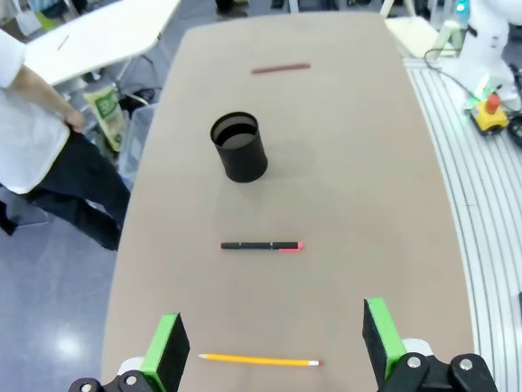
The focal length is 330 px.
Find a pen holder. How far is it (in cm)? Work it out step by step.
Position in the image: (239, 146)
Endpoints: (230, 113), (247, 183)
Size in pixels = sqrt((247 - 230)**2 + (183 - 113)**2) = 72 px
Physical size ~ 13.0 cm
Depth = focal length * physical size / size in pixels = 330 * 13.0 / 72 = 59.6 cm
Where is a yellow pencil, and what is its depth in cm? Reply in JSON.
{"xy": [259, 360], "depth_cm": 44.7}
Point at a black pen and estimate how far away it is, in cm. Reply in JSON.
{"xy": [259, 245], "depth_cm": 52.6}
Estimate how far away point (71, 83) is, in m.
2.60
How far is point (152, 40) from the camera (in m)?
0.90
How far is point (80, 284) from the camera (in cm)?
162.7
